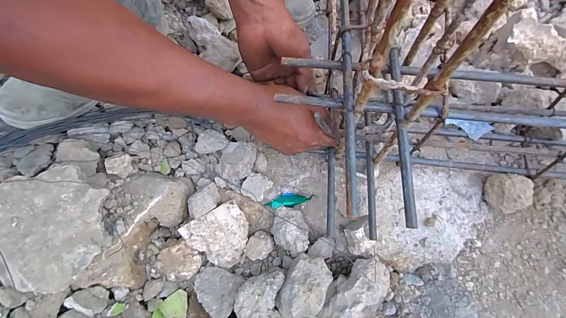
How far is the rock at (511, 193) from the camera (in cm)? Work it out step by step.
Endpoints: (483, 193), (533, 193)
Physical size ≈ 6.8 cm
Size in pixels = 533 − 483 = 50 px
Focal length ≈ 300 px
Distance = focal length × physical size ÷ size in pixels = 300 × 6.8 ÷ 50 = 40.8 cm
